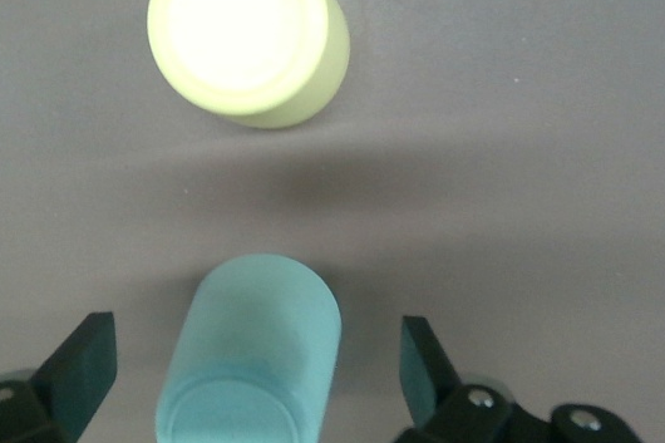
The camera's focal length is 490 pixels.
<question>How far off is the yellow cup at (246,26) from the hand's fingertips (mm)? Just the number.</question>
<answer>99</answer>
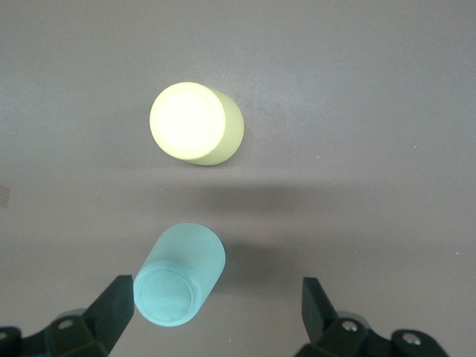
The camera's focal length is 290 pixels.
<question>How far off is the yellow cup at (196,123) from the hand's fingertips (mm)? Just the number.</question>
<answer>112</answer>
